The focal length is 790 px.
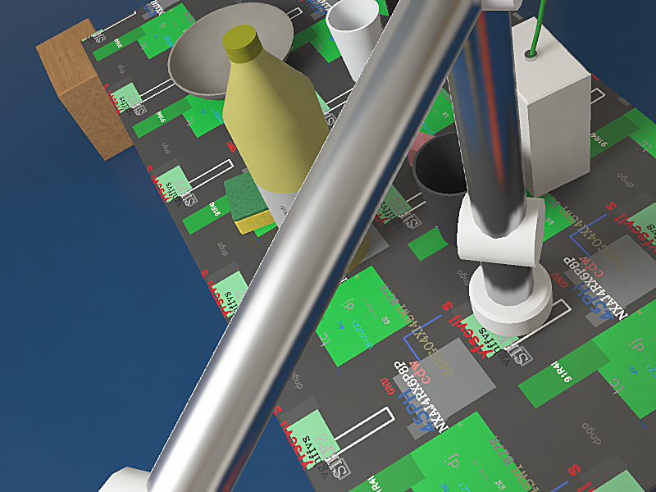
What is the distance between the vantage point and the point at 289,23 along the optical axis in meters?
1.085

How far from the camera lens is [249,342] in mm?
441

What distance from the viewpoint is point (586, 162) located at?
2.814 ft

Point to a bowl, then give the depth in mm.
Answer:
(207, 55), 1144 mm

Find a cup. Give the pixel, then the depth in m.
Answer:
[357, 39], 0.971 m

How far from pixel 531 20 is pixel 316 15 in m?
0.417

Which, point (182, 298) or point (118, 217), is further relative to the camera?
point (118, 217)

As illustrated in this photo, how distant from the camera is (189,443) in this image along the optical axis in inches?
17.29

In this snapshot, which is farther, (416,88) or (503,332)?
(503,332)

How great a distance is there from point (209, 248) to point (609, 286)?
45.3cm

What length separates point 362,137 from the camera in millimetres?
449

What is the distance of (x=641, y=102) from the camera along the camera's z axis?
2.007m

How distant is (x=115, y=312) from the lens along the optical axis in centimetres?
205.5

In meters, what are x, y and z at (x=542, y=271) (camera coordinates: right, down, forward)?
(0.210, 0.025, 0.779)

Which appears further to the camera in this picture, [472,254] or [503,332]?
[503,332]

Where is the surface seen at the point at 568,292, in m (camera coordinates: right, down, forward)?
(0.242, 0.047, 0.799)

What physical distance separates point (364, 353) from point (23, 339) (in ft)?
4.989

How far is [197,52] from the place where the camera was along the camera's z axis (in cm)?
114.0

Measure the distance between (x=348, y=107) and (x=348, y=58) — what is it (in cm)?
56.7
